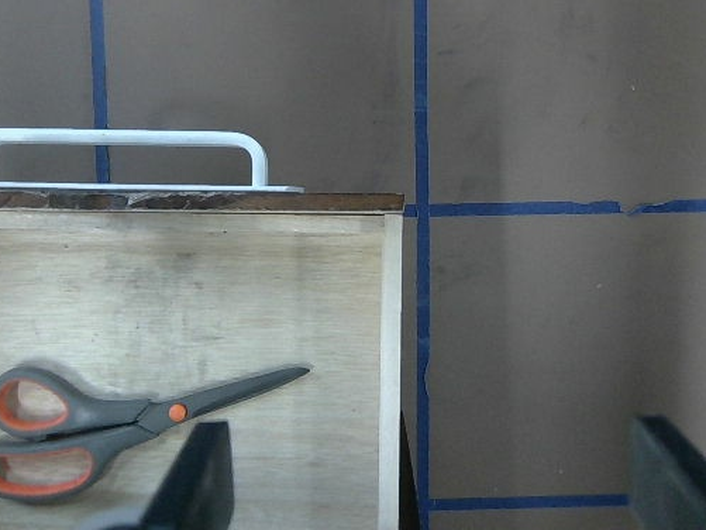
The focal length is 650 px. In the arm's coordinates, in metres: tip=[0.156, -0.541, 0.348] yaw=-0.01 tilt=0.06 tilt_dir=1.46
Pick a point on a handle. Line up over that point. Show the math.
Handle: at (33, 403)
Going straight down, the gripper lands at: (397, 286)
Offset right in the image ≈ -0.219 m
Offset up in the image ≈ -0.072 m
Image right, in the arm's axes = (cos(yaw), sin(yaw)) = (cos(-0.01), sin(-0.01)) = (1.000, -0.010)
Image up, in the arm's axes = (-sin(yaw), cos(yaw)) = (0.010, 1.000)
Move = offset right * image right + offset up * image up = -0.219 * (1.000, -0.010) + (-0.072) * (0.010, 1.000) = (-0.220, -0.070) m
Goal = tip + move = (0.156, -0.541) + (-0.220, -0.070) = (-0.064, -0.611) m
Distance to move = sqrt((-0.220)^2 + (-0.070)^2) = 0.231 m
Lined up before moving (within 0.02 m)? 0.231 >= 0.02, so no
